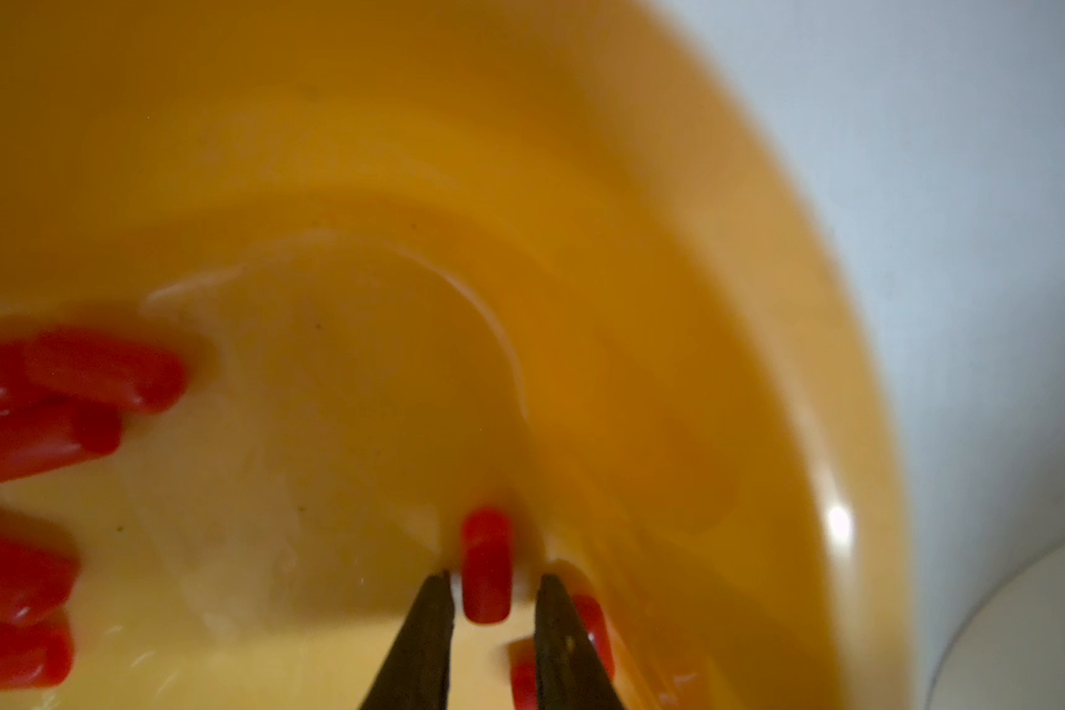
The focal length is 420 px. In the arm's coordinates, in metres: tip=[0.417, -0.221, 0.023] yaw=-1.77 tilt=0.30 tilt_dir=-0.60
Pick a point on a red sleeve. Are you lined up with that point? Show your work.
Red sleeve: pixel (485, 550)
Where the gripper would land: (495, 595)
Error right in the image: about -0.002 m
Error up in the image: about 0.013 m
Image right, in the arm's axes = (cos(yaw), sin(yaw)) = (cos(-1.77), sin(-1.77)) = (-0.198, -0.980)
Image up, in the arm's axes = (-sin(yaw), cos(yaw)) = (0.980, -0.198)
Move = error right * image right + error up * image up = -0.002 * (-0.198, -0.980) + 0.013 * (0.980, -0.198) = (0.013, -0.001) m
Target = tip + move = (0.417, -0.221) + (0.013, -0.001) = (0.430, -0.222) m
Length of the move = sqrt(0.013^2 + (-0.001)^2) = 0.013 m
Lined up (within 0.02 m)? 0.013 < 0.02, so yes
